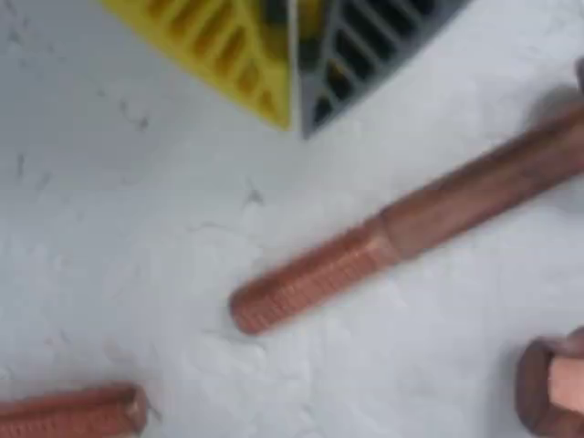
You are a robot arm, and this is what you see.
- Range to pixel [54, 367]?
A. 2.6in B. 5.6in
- B. 5.6in
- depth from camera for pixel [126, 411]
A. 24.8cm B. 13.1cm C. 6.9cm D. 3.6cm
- B. 13.1cm
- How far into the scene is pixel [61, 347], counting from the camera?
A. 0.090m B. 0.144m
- B. 0.144m
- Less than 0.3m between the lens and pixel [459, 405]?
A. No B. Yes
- B. Yes
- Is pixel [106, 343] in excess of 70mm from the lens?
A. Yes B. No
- A. Yes
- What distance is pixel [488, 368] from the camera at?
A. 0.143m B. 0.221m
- A. 0.143m
